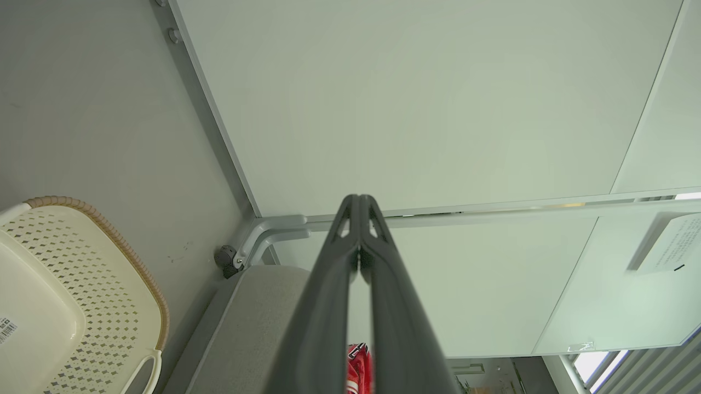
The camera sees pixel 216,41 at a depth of 630 mm.
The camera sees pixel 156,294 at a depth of 416 mm.
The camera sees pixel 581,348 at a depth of 1320 mm.
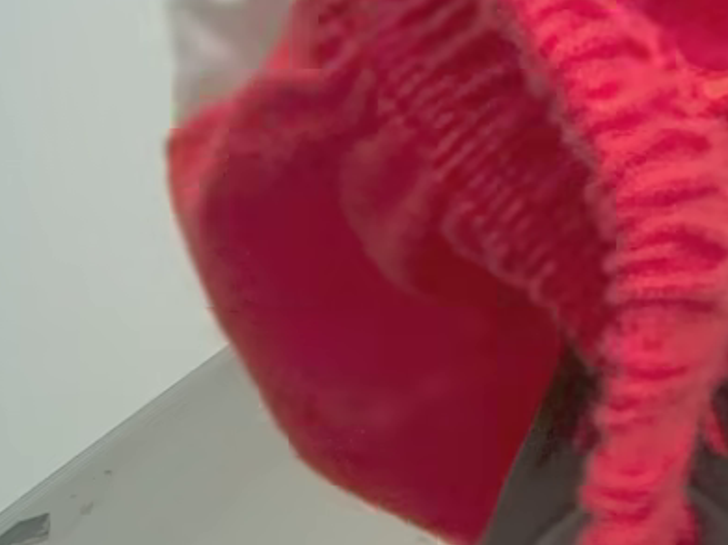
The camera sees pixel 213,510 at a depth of 907 mm.
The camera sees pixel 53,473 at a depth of 875 mm.
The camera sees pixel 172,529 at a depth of 902 mm.
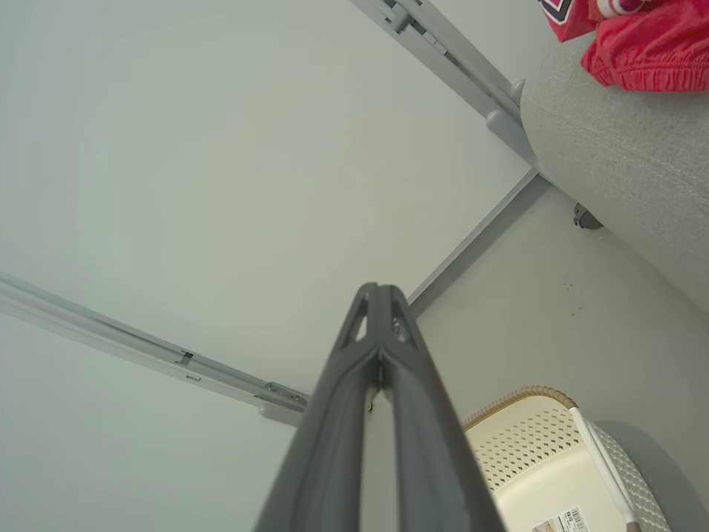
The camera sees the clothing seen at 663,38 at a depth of 192 mm.
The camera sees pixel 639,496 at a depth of 331 mm.
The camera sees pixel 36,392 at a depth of 747 mm.
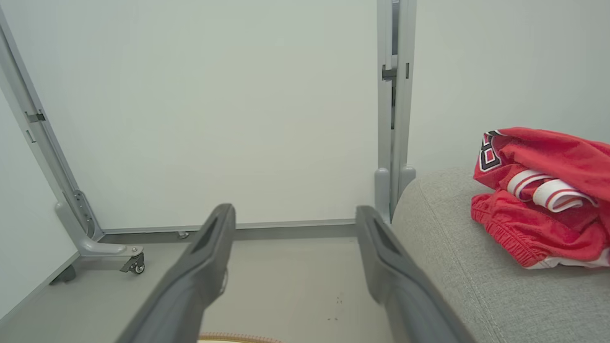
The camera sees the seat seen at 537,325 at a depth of 257 mm.
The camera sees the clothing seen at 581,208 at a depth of 298 mm.
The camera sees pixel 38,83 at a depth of 801 mm.
